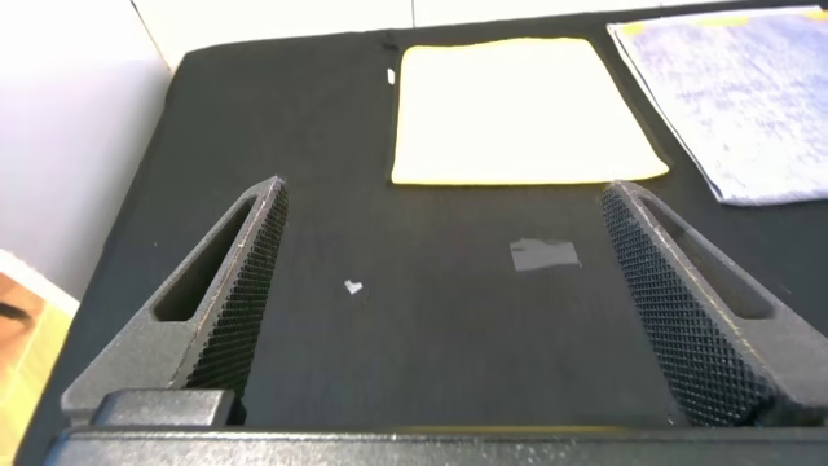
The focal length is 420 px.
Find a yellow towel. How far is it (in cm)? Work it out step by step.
Pixel: (515, 117)
Edge pixels: (399, 111), (629, 111)
Size in pixels = 629 - 399 = 230 px
True size ≈ 28.6 cm
Distance = focal length * true size / size in pixels = 420 * 28.6 / 230 = 52.2 cm
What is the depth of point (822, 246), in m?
0.383
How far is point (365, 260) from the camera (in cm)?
39.9
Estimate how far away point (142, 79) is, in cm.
58.6
